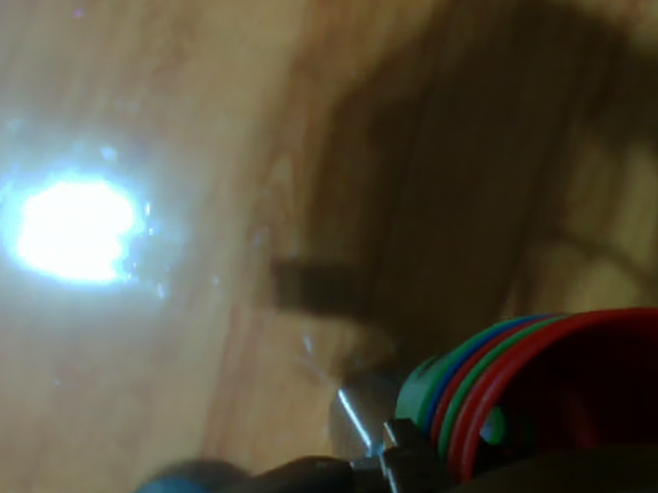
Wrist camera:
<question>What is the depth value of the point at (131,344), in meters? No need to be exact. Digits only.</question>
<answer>0.43</answer>
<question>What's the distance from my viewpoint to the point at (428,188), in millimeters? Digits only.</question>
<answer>455</answer>
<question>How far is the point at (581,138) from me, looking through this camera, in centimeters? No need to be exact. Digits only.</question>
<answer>47</answer>
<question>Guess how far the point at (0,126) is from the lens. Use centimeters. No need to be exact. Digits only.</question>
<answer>41</answer>
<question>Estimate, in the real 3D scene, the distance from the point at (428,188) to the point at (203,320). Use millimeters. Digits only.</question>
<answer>151</answer>
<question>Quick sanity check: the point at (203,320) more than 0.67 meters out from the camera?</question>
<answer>no</answer>
